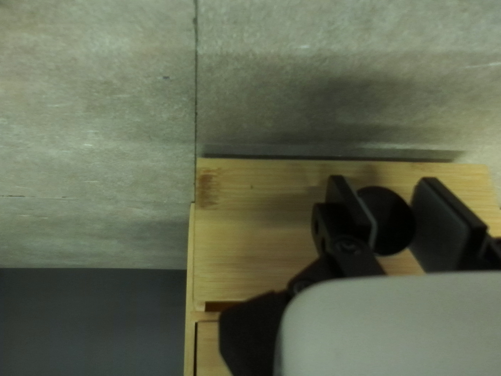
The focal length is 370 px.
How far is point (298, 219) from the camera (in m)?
0.176
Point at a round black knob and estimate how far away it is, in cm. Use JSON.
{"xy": [391, 223], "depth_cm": 15.6}
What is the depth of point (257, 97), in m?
0.159
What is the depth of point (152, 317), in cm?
56.0
